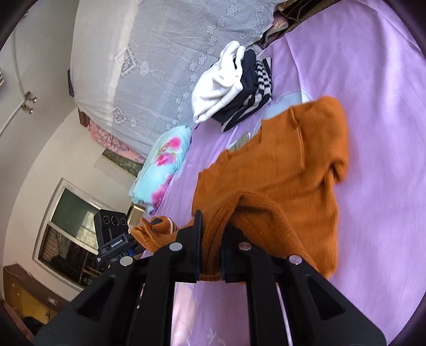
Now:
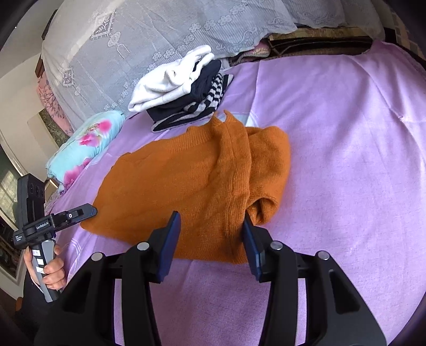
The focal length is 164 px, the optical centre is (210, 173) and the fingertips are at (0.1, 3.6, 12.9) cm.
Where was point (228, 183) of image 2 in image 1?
[304, 158]
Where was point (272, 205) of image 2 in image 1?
[343, 165]
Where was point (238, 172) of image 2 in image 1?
[309, 146]
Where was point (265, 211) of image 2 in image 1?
[339, 172]
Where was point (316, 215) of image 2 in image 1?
[378, 164]
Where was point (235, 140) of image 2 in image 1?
[299, 118]
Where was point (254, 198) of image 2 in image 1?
[327, 164]
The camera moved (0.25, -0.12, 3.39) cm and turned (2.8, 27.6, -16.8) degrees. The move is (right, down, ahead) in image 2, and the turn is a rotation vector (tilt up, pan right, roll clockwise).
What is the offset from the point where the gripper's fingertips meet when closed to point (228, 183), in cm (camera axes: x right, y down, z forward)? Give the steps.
Same point in image 1: (304, 158)
Lens distortion: too large to triangulate
Estimated depth ~ 13.2 cm
Right of the camera = (x - centre x) * depth / focal length = (228 - 210) * 13.2 / 164 = 1.4 cm
Down from the camera = (y - centre y) * depth / focal length = (183 - 173) * 13.2 / 164 = 0.8 cm
From the fingertips = (right, down, depth) - fingertips = (1.4, 0.8, 13.2) - (0.1, 3.6, 12.9) = (1.3, -2.8, 0.3) cm
Would closing now pinch that exact spot? no
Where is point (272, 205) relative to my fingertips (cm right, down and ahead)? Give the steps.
Same point in image 1: (343, 165)
Lens distortion: too large to triangulate
Estimated depth ~ 12.7 cm
Right of the camera ~ 5.1 cm
Down from the camera ~ 2.6 cm
From the fingertips = (right, down, depth) - fingertips = (5.1, 2.6, 12.7) - (0.1, 3.6, 12.9) = (5.0, -1.0, -0.2) cm
Would closing now pinch that exact spot? maybe
